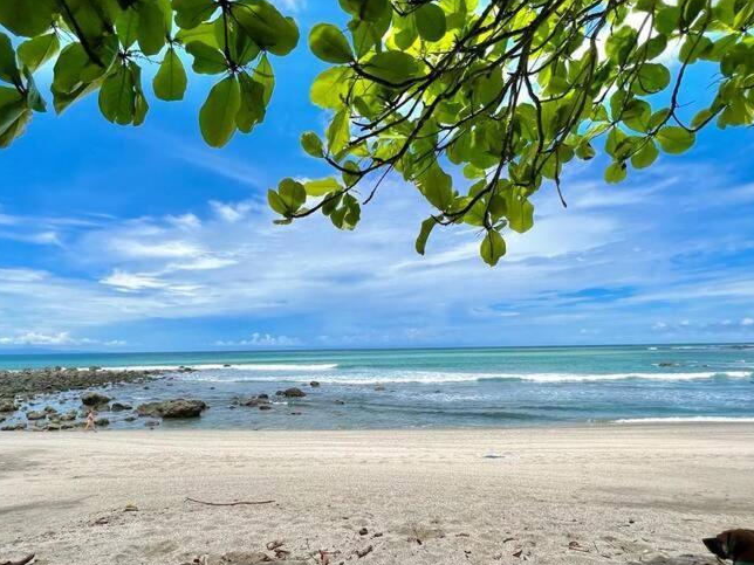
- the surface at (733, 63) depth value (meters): 2.0
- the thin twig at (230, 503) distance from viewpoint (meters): 4.3
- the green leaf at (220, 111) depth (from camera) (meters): 1.4
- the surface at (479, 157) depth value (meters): 2.0
